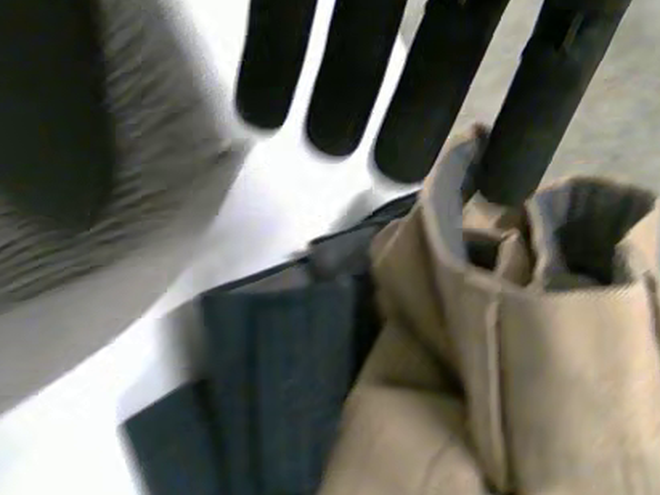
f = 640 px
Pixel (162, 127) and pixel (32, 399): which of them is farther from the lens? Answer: pixel (162, 127)
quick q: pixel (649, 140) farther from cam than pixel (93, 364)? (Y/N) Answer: Y
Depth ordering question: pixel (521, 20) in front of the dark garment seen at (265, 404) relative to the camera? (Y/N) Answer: N
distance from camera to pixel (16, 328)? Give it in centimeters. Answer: 15.8
